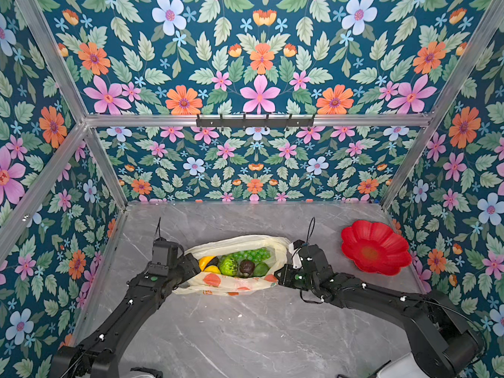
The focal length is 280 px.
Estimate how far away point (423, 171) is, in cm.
102.8
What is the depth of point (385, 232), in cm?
108.4
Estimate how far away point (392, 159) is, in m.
1.100
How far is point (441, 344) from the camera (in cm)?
45.0
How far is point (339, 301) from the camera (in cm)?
65.2
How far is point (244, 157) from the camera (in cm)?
109.1
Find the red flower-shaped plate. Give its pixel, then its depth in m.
(375, 247), 1.087 m
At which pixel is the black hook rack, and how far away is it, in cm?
(290, 122), 93.5 cm
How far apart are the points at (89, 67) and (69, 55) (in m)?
0.056
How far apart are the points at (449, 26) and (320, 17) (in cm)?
36.2
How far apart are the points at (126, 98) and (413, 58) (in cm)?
89.2
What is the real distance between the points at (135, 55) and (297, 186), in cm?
75.4
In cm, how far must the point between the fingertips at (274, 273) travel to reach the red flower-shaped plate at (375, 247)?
46.0
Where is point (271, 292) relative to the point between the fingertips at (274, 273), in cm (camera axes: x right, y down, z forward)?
-0.5, 7.8, 5.6
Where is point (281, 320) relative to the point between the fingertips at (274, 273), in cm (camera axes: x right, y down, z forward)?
2.2, 15.4, -0.9
